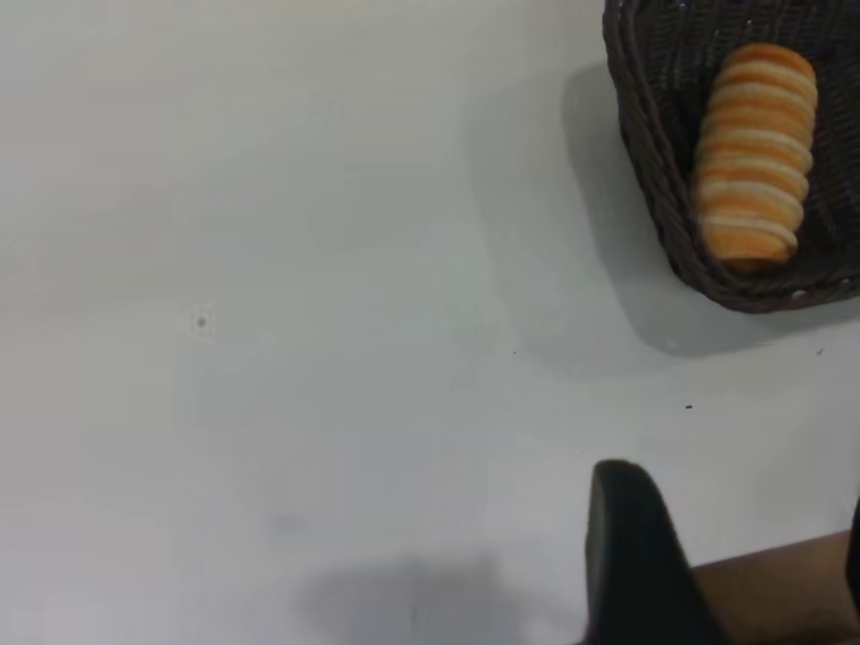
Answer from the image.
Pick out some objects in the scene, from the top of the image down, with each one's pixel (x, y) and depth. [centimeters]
- dark brown wicker basket: [664, 57]; 50.6 cm
- bread roll: [750, 184]; 45.9 cm

